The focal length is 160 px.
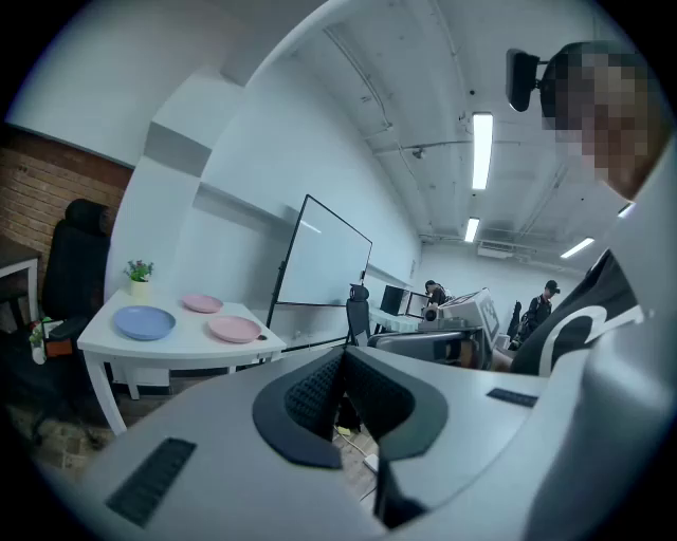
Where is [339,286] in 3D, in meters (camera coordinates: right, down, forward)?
(-0.023, 0.191, 1.736)

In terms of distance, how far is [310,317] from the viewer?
189.2 cm

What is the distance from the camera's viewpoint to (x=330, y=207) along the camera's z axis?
1655mm

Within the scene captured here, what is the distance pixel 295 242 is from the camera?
1221 mm

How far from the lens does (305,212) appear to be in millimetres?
1236

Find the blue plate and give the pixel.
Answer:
(145, 322)

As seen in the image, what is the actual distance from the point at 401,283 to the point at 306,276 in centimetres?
324.3

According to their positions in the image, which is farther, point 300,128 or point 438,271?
point 438,271

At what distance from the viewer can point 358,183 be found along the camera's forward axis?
1.952 metres

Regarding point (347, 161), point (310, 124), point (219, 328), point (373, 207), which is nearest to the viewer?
point (219, 328)

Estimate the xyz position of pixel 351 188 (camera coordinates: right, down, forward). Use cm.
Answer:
(13.2, -101.9, 187.5)

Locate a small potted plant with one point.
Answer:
[138,277]

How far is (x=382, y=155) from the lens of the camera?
2123 millimetres

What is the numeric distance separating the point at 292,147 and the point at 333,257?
3.619 feet

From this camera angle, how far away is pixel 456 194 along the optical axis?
8.436 feet

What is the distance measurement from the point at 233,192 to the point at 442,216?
414.1 cm

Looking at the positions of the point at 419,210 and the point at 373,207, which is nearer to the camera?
the point at 373,207

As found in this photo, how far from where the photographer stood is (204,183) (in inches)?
29.92

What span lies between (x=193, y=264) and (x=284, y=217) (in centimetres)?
79.1
